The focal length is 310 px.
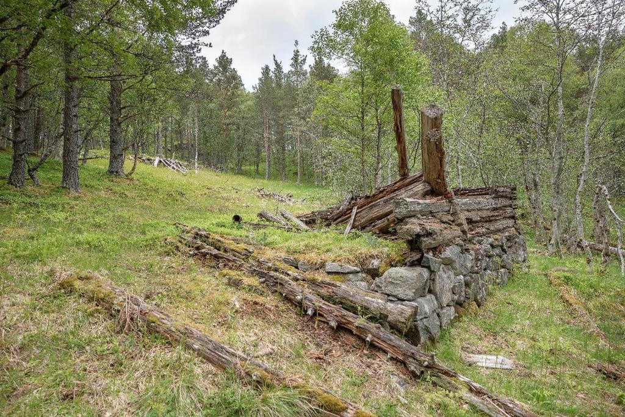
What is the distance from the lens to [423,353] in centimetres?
420

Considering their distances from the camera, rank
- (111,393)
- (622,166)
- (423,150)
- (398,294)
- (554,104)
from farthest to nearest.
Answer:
(554,104)
(622,166)
(423,150)
(398,294)
(111,393)

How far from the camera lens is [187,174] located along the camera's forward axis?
28797 mm

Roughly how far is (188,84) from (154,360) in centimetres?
1542

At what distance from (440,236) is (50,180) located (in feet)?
50.4

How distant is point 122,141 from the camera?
23234 mm

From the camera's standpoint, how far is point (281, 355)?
158 inches

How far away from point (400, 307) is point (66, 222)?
29.7 ft

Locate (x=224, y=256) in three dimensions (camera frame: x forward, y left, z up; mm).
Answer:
(6566, 1888, -1025)

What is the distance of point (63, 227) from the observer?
26.3 feet

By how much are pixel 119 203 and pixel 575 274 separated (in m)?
16.1

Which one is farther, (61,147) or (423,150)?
(61,147)

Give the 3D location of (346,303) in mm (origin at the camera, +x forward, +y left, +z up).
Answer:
(5039, -566, -1569)

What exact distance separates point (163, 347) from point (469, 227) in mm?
7637

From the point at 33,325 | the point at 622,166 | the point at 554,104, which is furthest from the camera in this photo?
the point at 554,104

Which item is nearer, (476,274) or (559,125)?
(476,274)

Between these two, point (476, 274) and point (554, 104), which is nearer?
point (476, 274)

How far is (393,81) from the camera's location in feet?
41.0

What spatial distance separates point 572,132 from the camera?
14.7 metres

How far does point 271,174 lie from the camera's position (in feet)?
156

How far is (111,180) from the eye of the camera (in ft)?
52.3

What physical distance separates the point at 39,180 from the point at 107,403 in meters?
13.8

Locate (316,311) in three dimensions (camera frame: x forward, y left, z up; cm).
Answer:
(495, -6, -166)
